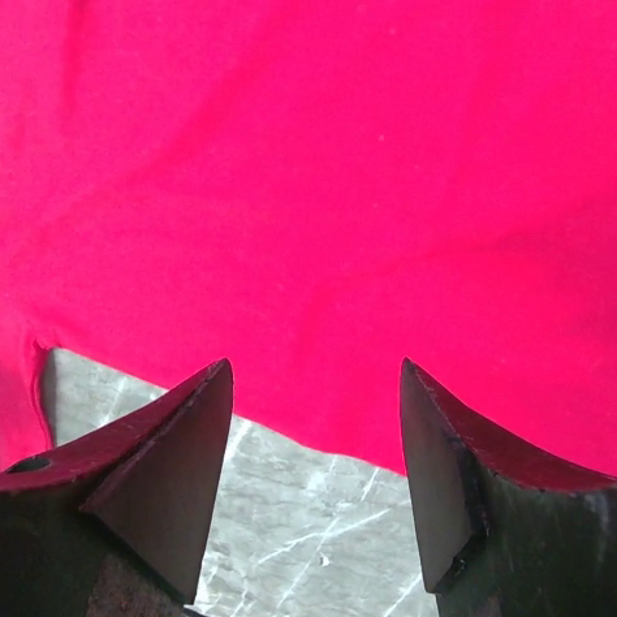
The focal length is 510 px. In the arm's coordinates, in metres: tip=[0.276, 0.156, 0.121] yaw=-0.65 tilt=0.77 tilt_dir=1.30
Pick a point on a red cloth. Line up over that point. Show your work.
Red cloth: pixel (314, 194)
Going straight down, the gripper lands at: (400, 311)
Error right in the image: about -0.044 m
Error up in the image: about 0.057 m
Image right, in the arm's axes = (cos(yaw), sin(yaw)) = (cos(-0.65), sin(-0.65)) = (0.796, -0.605)
Image up, in the arm's axes = (-sin(yaw), cos(yaw)) = (0.605, 0.796)
Move = error right * image right + error up * image up = -0.044 * (0.796, -0.605) + 0.057 * (0.605, 0.796) = (-0.001, 0.072) m
New position = tip + move = (0.276, 0.156) + (-0.001, 0.072) = (0.275, 0.228) m
Distance to move = sqrt((-0.001)^2 + 0.072^2) = 0.072 m
Lined up already (within 0.02 m)? 0.072 >= 0.02, so no
